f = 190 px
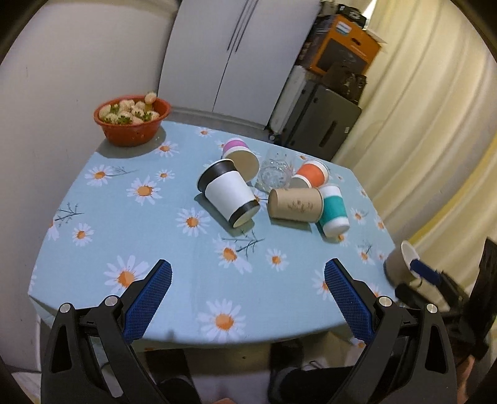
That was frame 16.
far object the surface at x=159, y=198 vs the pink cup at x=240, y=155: the pink cup at x=240, y=155
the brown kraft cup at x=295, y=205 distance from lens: 325 millimeters
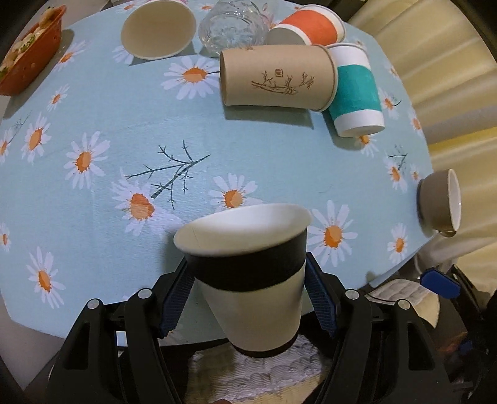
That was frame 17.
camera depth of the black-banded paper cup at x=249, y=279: 75 millimeters
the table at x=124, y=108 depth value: 132 millimeters
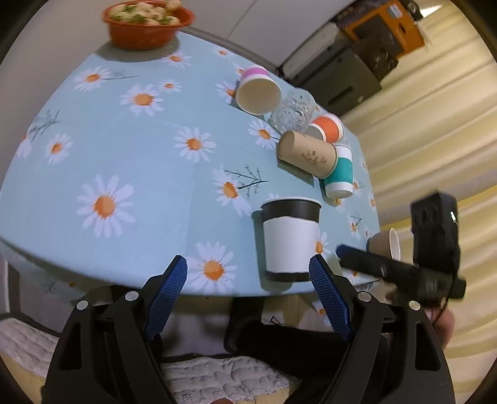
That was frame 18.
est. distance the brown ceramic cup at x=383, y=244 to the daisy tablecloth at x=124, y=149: 509 millimeters
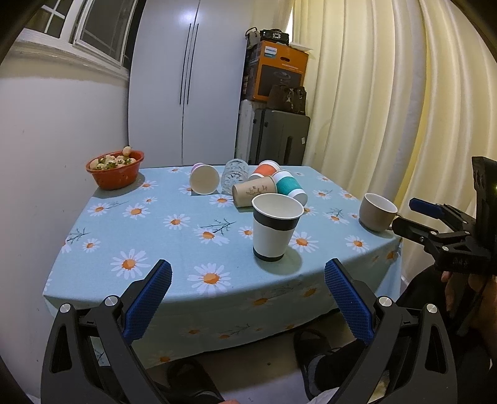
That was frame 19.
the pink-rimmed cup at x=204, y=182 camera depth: 460 millimeters
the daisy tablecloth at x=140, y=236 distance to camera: 307 millimeters
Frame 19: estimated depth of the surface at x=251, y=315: 293 millimeters
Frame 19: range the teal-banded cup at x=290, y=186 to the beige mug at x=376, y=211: 218 millimeters
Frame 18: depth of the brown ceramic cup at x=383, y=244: 358 millimeters
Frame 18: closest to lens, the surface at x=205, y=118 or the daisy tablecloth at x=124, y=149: the daisy tablecloth at x=124, y=149
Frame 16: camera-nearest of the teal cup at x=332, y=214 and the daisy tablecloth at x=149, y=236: the daisy tablecloth
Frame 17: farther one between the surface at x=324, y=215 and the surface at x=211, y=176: the surface at x=324, y=215
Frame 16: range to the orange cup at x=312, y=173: 402 millimeters
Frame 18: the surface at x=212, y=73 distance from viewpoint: 294 millimeters
